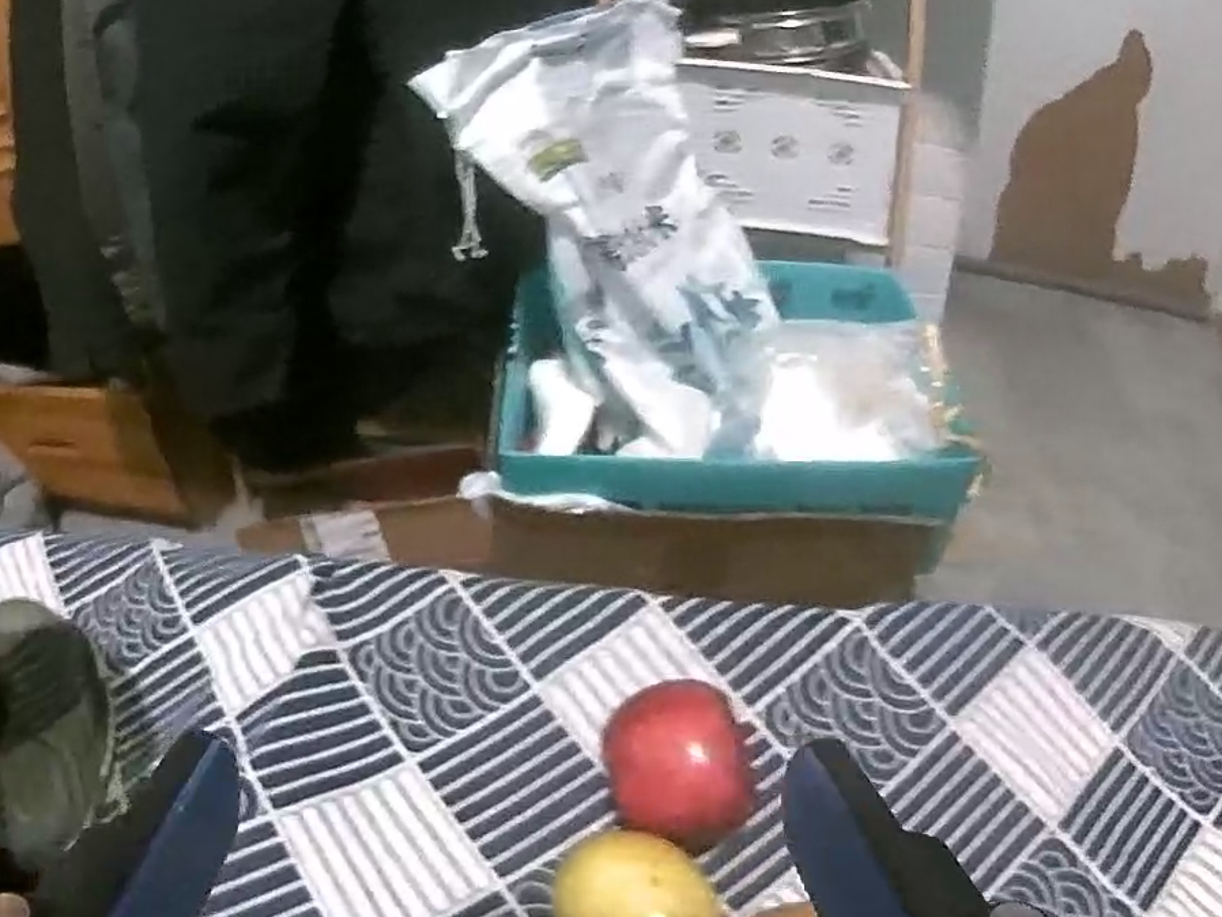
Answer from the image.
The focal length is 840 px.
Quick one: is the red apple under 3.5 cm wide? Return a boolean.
false
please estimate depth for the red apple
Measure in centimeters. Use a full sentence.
From the viewpoint of this photo, the red apple is 31.8 cm away.
